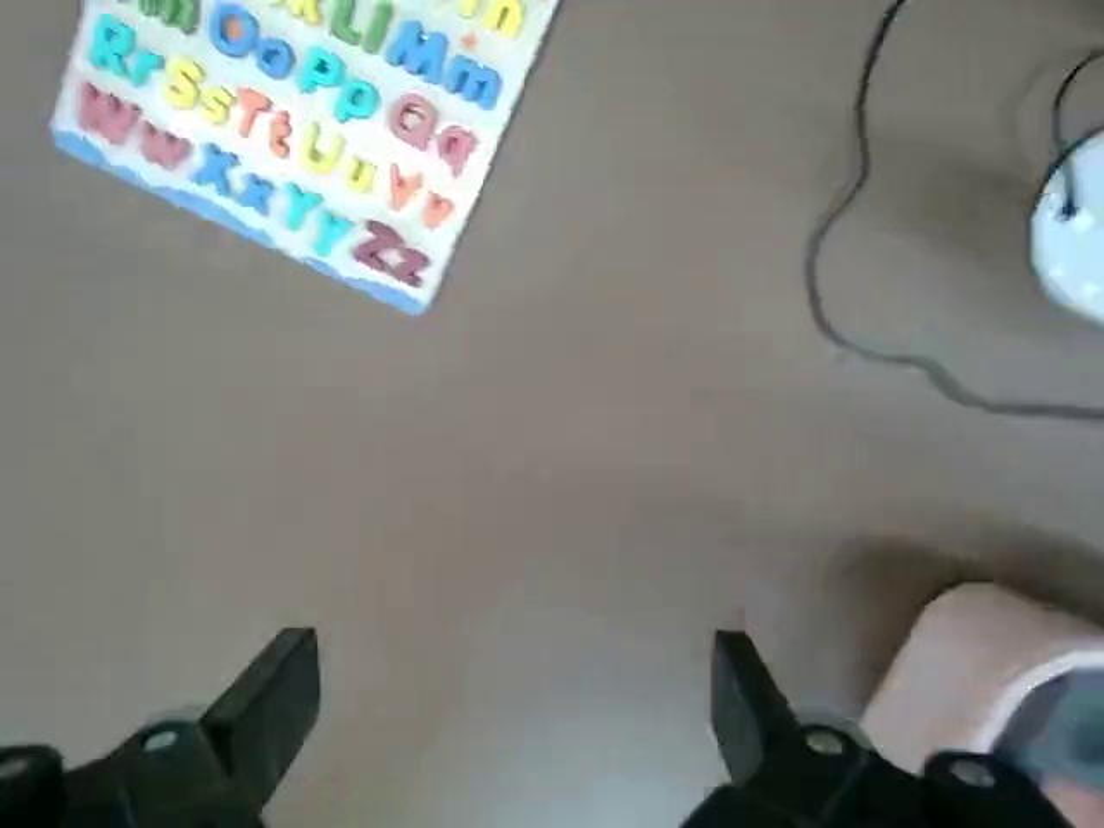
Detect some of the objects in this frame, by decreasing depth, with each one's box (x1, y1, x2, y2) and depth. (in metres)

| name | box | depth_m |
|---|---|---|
| colorful alphabet board | [52, 0, 559, 314] | 0.482 |
| black cable | [1051, 48, 1104, 219] | 0.468 |

